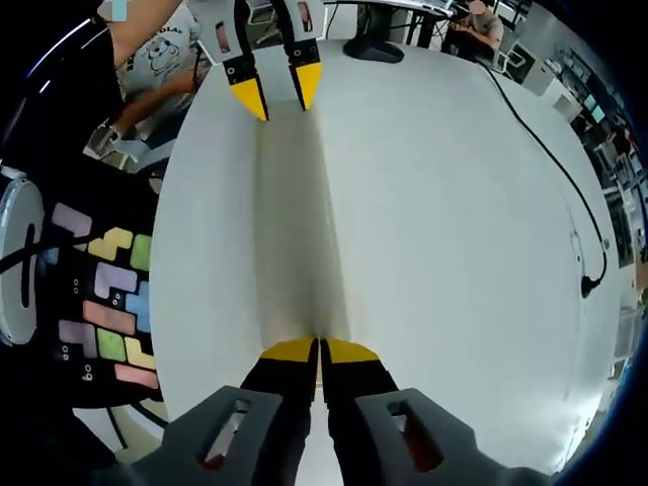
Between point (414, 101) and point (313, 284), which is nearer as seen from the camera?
point (313, 284)

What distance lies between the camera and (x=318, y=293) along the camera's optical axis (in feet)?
0.436

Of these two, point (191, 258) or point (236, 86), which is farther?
point (191, 258)

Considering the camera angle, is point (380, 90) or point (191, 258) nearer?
point (191, 258)

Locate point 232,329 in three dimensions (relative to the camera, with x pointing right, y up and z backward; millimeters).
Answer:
(-71, -69, -149)

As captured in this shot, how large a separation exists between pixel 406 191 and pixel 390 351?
134 mm

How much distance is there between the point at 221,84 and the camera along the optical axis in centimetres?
24.2

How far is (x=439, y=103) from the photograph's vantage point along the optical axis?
0.698ft

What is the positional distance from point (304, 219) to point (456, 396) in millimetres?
202

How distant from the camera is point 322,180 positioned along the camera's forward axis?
6.75 inches

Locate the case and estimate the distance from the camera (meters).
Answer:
[293, 223], 0.146 meters

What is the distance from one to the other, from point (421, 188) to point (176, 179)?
0.836 feet

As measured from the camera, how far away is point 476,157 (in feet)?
0.614

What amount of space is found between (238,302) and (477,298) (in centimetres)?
20.3

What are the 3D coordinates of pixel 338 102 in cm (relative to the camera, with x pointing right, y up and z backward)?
(2.0, 16.3, -21.1)

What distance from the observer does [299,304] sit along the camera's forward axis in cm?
13.0

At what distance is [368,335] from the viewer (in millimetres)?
146

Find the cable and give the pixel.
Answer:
(555,160)

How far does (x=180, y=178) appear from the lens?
0.192 m
